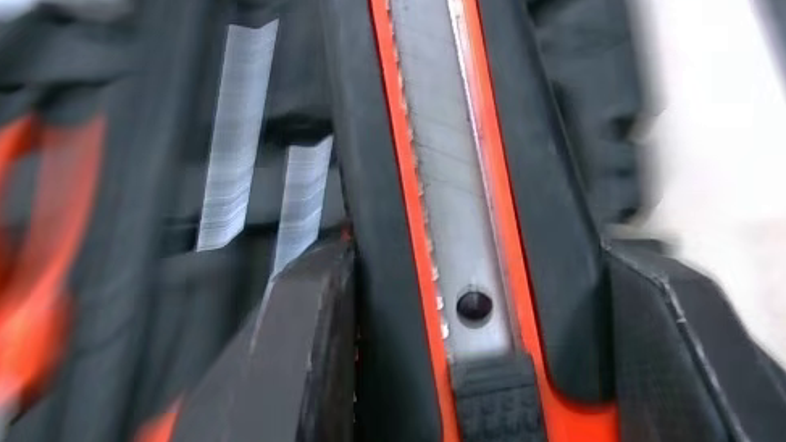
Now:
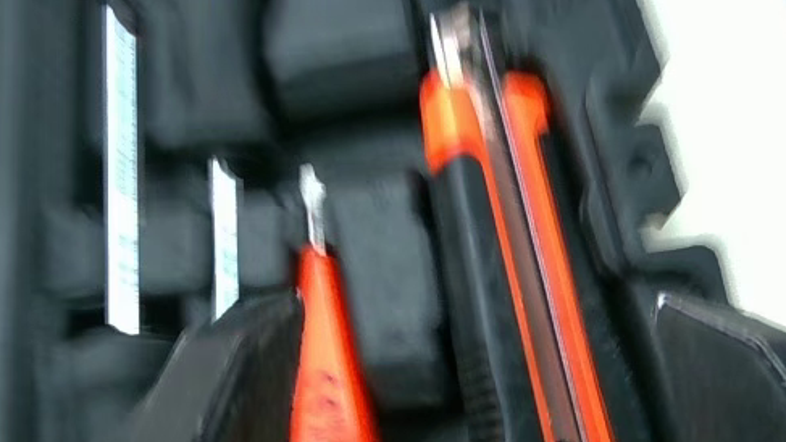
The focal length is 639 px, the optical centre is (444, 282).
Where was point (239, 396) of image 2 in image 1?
on the gripper
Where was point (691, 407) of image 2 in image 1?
on the gripper
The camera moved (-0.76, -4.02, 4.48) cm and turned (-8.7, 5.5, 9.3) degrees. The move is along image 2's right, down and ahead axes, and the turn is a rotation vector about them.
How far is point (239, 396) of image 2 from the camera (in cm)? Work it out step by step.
In image 1: it moves with the camera, so can't triangulate
Depth ≈ 6.9 cm
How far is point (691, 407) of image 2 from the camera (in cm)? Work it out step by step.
In image 1: it moves with the camera, so can't triangulate
Depth ≈ 9.0 cm
